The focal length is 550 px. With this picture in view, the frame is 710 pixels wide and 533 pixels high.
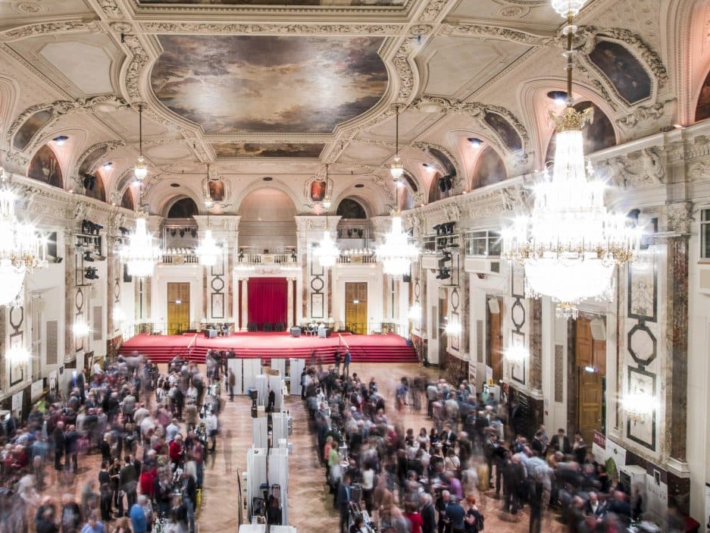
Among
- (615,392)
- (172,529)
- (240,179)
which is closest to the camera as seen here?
(172,529)

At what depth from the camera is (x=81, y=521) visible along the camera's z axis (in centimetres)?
739

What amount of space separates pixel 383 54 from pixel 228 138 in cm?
807

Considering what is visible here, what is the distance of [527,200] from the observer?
13403 mm

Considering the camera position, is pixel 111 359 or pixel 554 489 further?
pixel 111 359

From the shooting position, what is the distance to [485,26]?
27.9 feet

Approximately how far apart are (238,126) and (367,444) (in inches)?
382

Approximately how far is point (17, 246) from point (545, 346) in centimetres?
1119

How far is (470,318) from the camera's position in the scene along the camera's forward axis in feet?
56.5

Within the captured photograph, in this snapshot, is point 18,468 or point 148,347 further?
point 148,347

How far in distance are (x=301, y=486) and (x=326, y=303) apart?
14.6m

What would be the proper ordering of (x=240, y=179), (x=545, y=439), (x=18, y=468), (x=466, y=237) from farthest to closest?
(x=240, y=179) > (x=466, y=237) > (x=545, y=439) > (x=18, y=468)

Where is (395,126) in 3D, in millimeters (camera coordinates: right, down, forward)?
(1025, -3881, 15454)

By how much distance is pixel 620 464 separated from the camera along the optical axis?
1001 cm

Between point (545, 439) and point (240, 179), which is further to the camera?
point (240, 179)

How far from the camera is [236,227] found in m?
23.9

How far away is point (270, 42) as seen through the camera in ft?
30.4

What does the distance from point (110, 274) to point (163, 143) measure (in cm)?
547

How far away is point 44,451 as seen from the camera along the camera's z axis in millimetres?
9206

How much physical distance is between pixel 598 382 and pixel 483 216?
5.91 metres

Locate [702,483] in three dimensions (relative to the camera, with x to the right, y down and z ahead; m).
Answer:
(4.85, 3.09, 8.75)

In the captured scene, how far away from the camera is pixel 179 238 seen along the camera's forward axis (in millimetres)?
24725

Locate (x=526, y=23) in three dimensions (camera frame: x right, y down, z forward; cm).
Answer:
(248, -361, 860)
